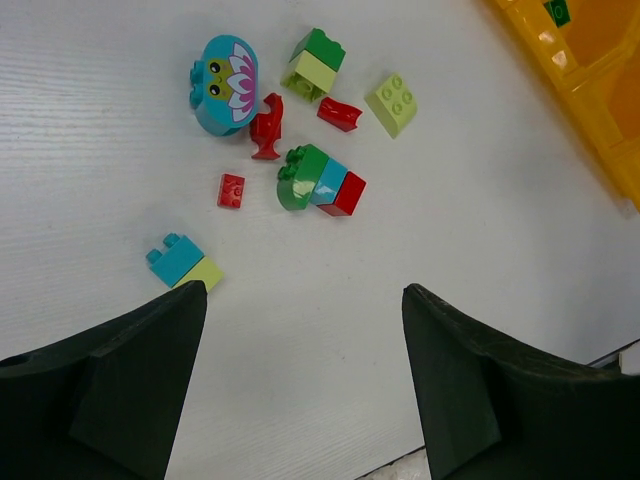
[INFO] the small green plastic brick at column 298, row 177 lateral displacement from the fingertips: left: 0.009 meters
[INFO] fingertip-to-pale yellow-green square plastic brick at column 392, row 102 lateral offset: right: 0.071 meters
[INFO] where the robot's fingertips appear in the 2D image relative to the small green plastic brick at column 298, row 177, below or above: below
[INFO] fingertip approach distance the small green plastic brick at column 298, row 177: 0.143 meters
